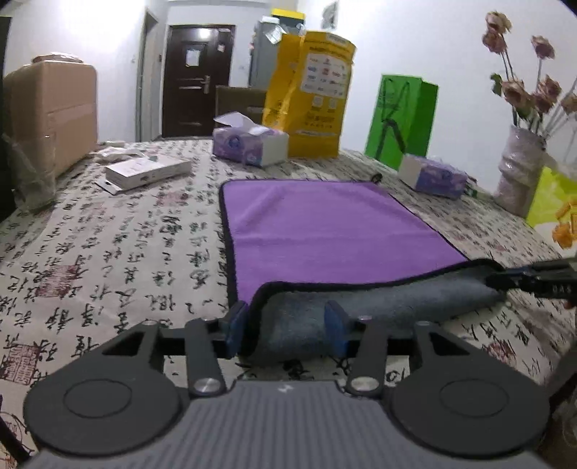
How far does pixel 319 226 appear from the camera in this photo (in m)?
0.313

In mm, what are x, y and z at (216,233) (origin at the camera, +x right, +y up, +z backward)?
(-75, 8, -277)

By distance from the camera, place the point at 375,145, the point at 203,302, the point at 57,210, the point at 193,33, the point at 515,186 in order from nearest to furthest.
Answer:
the point at 203,302
the point at 57,210
the point at 515,186
the point at 375,145
the point at 193,33

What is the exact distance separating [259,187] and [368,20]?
1755 millimetres

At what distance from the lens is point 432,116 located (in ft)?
1.987

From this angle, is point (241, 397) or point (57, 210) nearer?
point (241, 397)

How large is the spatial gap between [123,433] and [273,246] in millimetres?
232

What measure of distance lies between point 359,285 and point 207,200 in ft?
0.770

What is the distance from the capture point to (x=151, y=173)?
378mm

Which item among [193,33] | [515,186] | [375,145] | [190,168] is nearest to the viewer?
[190,168]

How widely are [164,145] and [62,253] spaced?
0.505 m

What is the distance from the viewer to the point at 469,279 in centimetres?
23.2

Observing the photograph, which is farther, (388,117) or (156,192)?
(388,117)

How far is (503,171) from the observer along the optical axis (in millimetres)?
559

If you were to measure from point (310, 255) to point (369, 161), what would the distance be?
1.843 feet

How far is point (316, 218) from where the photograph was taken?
1.080 ft

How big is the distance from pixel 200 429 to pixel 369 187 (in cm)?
47.5

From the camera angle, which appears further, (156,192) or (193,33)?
(193,33)

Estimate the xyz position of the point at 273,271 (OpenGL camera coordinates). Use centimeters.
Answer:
(-1.2, -2.6, -23.2)

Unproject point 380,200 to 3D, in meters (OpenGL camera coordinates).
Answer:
(0.151, 0.066, -0.417)

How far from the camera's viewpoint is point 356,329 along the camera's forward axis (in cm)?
9.9

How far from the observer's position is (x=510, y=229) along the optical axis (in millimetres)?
439

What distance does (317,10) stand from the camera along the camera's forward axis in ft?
6.681
